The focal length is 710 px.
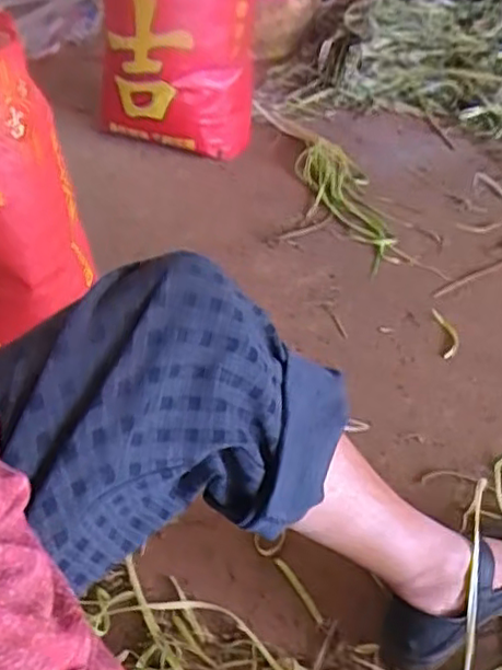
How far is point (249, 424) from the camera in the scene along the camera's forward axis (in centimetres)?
49.8

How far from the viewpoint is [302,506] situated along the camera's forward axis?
51.0cm

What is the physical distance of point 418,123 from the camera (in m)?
1.530

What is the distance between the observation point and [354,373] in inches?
37.03

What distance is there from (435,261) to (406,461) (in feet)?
1.346

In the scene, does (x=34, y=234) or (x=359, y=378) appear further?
(x=359, y=378)

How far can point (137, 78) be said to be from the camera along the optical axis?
1.280m

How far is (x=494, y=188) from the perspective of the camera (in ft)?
4.228

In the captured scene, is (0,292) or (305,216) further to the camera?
(305,216)

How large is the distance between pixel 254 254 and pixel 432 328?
31.7 cm

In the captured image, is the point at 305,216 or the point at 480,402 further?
the point at 305,216

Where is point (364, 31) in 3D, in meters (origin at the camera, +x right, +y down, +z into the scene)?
(0.227, -0.604, 1.587)

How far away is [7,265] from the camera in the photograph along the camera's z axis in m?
0.741

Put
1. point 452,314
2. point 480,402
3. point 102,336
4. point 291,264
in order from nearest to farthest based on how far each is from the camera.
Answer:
point 102,336, point 480,402, point 452,314, point 291,264

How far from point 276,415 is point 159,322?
0.113 metres

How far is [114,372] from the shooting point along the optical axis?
0.426 metres

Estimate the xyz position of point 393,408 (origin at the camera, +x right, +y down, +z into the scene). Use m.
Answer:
(0.177, 0.094, 0.891)

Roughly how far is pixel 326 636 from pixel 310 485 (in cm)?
21.8

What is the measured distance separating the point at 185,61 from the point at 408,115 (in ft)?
1.693

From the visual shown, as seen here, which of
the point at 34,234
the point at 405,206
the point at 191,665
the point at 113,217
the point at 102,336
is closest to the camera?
the point at 102,336

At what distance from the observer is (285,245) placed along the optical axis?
1162mm

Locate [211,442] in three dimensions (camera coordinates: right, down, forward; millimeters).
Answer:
(-26, 71, 458)

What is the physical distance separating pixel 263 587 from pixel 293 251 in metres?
0.602
